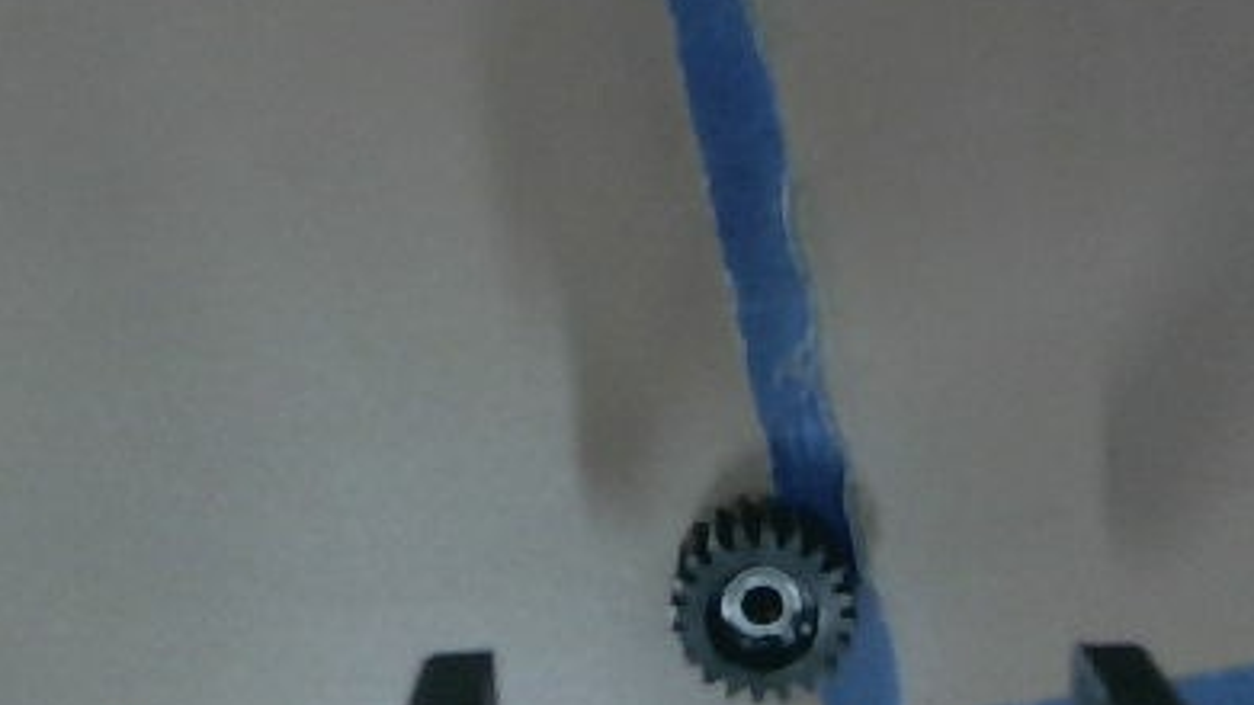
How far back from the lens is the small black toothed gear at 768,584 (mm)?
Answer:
173 millimetres
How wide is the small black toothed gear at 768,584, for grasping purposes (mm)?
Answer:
21 millimetres
